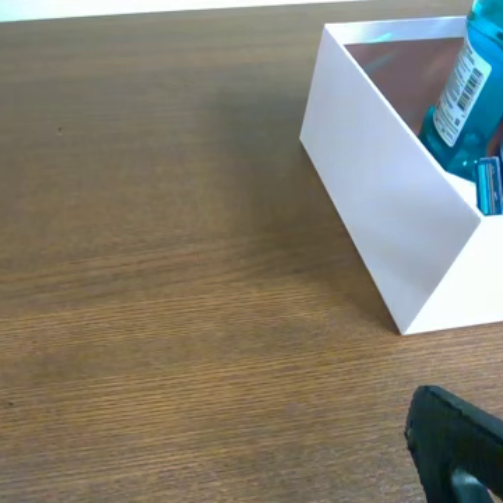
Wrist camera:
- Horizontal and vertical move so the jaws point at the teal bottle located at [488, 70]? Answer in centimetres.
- Slide 17.0 centimetres to the right and 5.2 centimetres up.
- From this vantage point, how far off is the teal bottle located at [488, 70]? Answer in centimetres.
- 26.2 centimetres.
